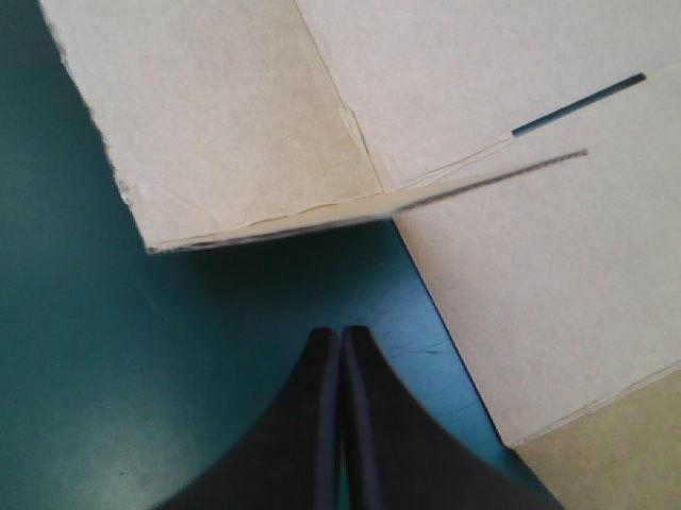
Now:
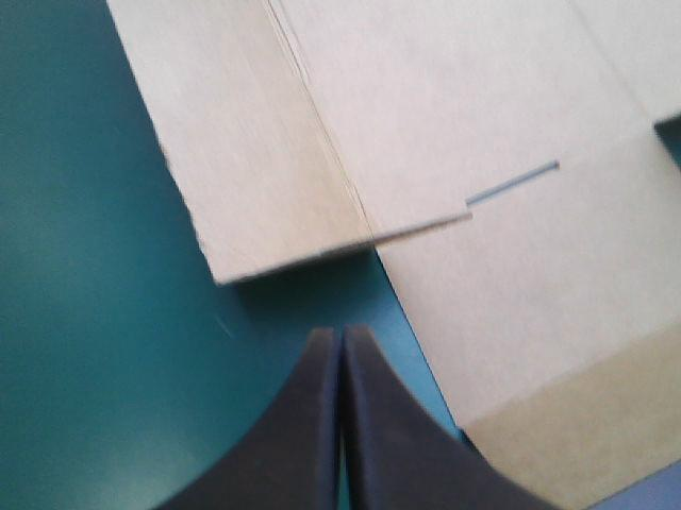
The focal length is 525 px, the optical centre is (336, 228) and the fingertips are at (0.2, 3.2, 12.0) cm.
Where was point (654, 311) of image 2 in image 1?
out of view
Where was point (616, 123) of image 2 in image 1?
out of view
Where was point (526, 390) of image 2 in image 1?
[607, 392]
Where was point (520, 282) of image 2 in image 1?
[594, 239]
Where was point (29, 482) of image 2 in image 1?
out of view
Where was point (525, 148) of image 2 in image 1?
[596, 52]
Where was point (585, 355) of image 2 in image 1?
out of view
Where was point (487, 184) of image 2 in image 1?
[543, 104]
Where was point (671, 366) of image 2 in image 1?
out of view
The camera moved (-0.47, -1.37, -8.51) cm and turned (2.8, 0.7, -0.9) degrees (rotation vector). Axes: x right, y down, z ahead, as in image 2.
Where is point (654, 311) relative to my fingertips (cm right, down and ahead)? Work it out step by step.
Match in image 1: out of view, so can't triangulate
Estimated depth ≈ 28.2 cm
Right of the camera ≈ 16.9 cm
Down from the camera ≈ 4.4 cm
From the fingertips = (right, down, depth) − fingertips = (16.9, 4.4, 28.2) − (0.2, 3.2, 12.0) = (16.7, 1.2, 16.2) cm
If I closed now, would that point be between the fingertips? no
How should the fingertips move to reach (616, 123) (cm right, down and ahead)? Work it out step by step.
Match in image 1: out of view, so can't triangulate
Estimated depth ≈ 31.2 cm
Right of the camera ≈ 16.4 cm
Down from the camera ≈ -6.2 cm
From the fingertips = (right, down, depth) − fingertips = (16.4, -6.2, 31.2) − (0.2, 3.2, 12.0) = (16.2, -9.4, 19.2) cm
If I closed now, would that point be between the fingertips? no
